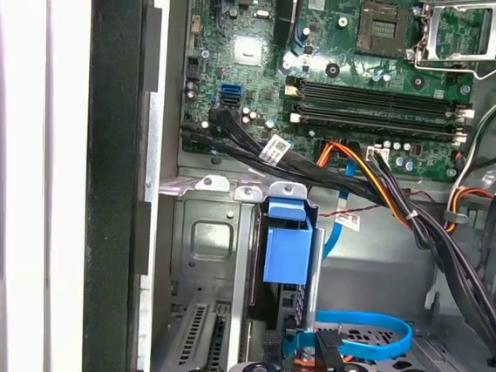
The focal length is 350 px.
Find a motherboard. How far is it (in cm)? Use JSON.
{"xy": [310, 73], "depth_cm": 28.8}
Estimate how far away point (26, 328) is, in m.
0.14
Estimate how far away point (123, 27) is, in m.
0.13
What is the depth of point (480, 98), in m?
0.31
